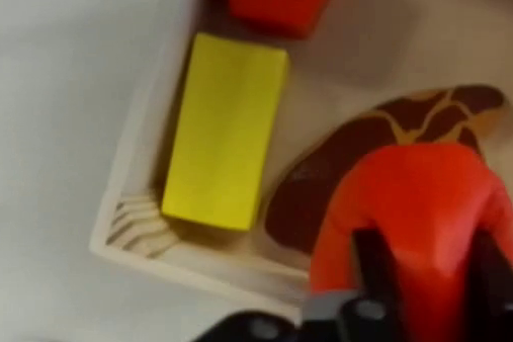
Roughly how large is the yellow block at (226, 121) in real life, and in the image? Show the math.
True size ≈ 5.8 cm
Opposite edges: (206, 223), (242, 43)
Size in the image = √((242 − 206)² + (223 − 43)²) = 184 px
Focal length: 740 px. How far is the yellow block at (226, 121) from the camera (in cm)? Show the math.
Depth = focal length × true size ÷ size in the image = 740 × 5.8 ÷ 184 = 23.3 cm
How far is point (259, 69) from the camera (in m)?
0.231
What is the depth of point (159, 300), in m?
0.278
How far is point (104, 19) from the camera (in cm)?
27.0
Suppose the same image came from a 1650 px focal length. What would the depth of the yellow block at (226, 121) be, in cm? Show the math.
Depth = focal length × true size ÷ size in the image = 1650 × 5.8 ÷ 184 = 52.0 cm
